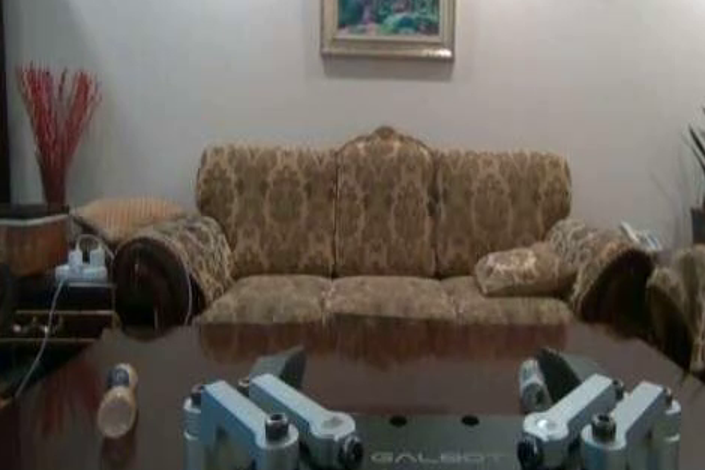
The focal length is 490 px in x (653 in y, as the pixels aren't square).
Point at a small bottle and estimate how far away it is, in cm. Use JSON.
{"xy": [117, 406], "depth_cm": 95.9}
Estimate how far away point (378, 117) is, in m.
2.892
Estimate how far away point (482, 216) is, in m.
2.591
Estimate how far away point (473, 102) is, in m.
2.921
